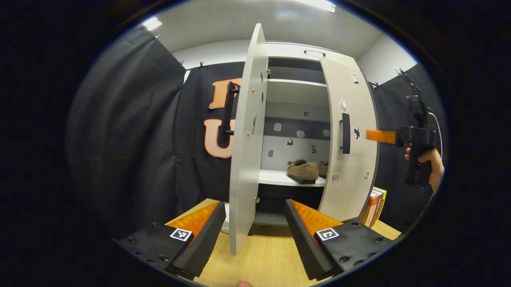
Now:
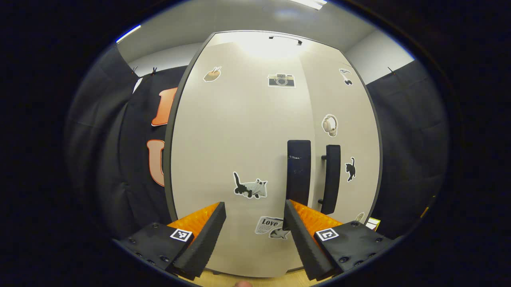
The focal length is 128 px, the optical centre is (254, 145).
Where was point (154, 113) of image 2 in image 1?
[210, 98]
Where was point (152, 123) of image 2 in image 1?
[210, 106]
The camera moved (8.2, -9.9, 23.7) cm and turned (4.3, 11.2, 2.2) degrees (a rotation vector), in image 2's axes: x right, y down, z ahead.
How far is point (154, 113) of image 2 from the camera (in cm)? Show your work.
Match in image 1: (210, 98)
Lens distortion: too large to triangulate
Depth by eye ≈ 55.0 cm
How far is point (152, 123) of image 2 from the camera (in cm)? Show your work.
Match in image 1: (210, 106)
Lens distortion: too large to triangulate
Depth by eye ≈ 54.8 cm
